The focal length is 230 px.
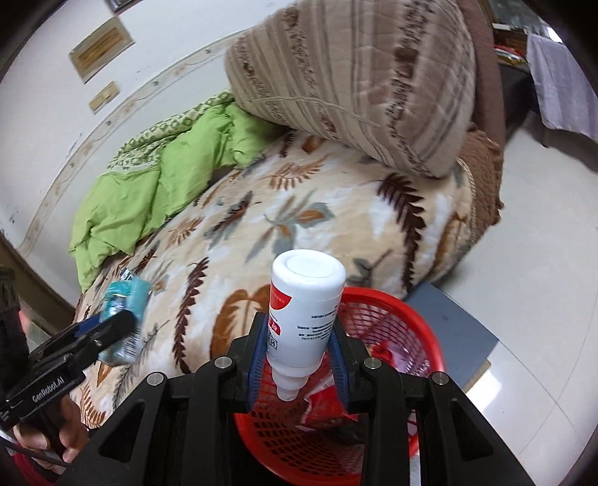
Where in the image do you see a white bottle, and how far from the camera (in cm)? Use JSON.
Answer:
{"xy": [305, 310], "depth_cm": 8.4}

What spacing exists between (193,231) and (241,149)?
1.028 ft

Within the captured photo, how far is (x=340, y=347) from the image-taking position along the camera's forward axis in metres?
0.090

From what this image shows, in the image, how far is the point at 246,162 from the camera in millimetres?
674

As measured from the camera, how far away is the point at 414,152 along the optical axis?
25.4 centimetres

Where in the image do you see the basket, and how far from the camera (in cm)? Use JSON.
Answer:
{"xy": [407, 318], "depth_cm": 19.2}

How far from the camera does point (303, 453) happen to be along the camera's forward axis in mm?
187

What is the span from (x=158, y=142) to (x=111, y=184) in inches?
10.40

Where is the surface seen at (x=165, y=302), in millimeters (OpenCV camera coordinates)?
(-259, 89, 401)

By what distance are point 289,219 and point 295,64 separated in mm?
331

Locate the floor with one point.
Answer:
(523, 262)

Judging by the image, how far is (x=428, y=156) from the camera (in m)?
0.251

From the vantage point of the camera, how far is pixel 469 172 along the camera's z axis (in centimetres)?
29.5

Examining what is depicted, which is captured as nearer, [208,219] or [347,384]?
[347,384]

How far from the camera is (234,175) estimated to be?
0.725 meters

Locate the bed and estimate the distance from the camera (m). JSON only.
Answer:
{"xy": [299, 209], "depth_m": 0.394}

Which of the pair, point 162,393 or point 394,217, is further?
point 394,217

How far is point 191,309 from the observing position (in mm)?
344

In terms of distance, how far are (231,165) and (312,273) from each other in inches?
32.95

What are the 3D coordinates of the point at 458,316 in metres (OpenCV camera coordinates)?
(0.278, 0.099, 0.311)
